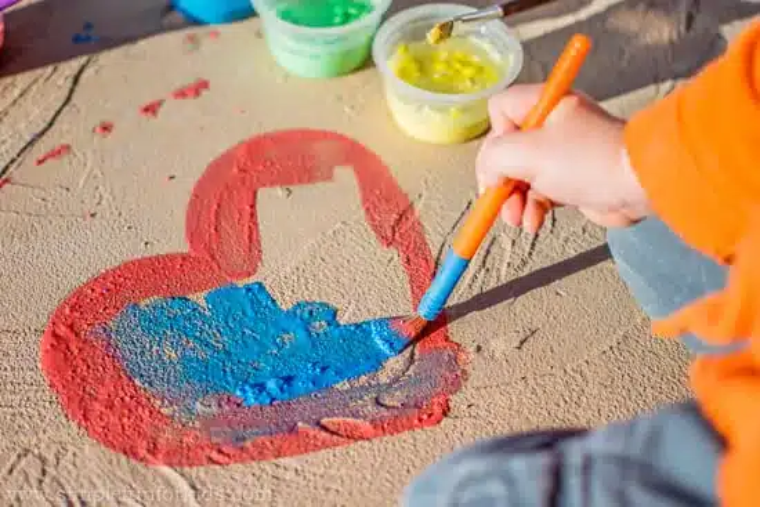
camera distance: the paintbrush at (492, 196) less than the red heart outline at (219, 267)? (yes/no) yes
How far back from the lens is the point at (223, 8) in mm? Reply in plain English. The point at (223, 8) sits about 936 millimeters away.
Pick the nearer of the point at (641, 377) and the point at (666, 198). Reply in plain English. That's the point at (666, 198).
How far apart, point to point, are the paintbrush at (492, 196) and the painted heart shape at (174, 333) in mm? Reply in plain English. I'd say 188 millimeters.
